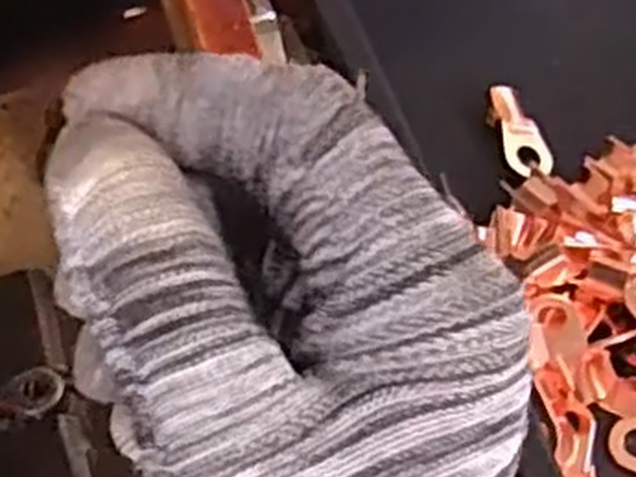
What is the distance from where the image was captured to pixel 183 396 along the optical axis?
16.5 centimetres

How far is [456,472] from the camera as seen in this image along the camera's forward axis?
166 mm

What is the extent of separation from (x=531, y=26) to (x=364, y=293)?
1.308 feet

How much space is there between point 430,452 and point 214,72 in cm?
7.0

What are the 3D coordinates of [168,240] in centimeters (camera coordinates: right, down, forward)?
(-2.3, 0.0, 17.2)

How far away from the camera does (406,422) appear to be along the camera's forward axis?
0.536 ft

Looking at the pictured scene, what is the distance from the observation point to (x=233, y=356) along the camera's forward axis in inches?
6.56

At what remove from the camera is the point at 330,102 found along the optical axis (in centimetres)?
17.6

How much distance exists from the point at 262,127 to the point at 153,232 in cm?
2.4

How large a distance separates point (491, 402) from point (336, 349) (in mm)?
26

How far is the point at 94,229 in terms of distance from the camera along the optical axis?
174 millimetres

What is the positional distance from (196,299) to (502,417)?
2.03 inches

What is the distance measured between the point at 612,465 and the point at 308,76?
0.660ft

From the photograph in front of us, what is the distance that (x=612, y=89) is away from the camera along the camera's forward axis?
514 mm

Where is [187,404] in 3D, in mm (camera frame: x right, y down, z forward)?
(-19, 25, 165)

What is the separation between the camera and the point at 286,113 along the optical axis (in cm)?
17.5

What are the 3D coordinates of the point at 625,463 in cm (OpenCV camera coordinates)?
(9.5, 6.9, 32.8)

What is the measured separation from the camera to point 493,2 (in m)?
0.541
